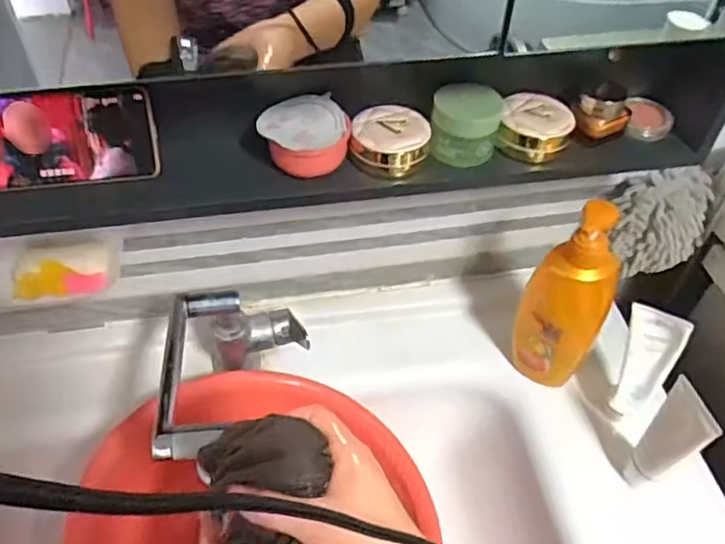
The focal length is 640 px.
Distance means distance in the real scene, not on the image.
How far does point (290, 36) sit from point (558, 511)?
1.984 feet

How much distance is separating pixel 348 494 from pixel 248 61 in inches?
18.53

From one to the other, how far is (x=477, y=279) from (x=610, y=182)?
0.199 meters

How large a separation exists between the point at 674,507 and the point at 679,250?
0.291m

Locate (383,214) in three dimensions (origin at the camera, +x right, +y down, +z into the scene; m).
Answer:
(0.024, -0.068, 0.753)

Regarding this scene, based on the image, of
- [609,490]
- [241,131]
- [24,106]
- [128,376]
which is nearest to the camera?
[24,106]

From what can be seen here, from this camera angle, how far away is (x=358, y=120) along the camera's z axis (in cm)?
58.2

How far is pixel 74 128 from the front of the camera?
1.756 feet

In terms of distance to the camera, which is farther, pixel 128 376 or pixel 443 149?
pixel 128 376

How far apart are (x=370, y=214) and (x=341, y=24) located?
0.247 meters

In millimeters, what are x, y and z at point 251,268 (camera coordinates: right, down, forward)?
(-131, -4, 749)

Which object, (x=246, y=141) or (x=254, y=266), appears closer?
(x=246, y=141)

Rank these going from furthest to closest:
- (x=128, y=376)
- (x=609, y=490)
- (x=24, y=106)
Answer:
1. (x=128, y=376)
2. (x=609, y=490)
3. (x=24, y=106)

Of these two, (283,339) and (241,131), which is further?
(283,339)

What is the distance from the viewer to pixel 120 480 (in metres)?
0.610

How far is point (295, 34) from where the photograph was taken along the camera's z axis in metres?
0.734

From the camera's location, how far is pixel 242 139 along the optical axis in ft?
1.964

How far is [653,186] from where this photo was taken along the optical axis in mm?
713

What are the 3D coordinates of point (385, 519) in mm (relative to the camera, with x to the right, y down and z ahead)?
(13, 139, 355)

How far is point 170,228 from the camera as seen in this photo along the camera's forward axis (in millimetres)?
686

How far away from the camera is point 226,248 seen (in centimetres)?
72.3

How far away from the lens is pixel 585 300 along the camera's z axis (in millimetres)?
665

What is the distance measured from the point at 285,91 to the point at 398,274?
30.5 cm
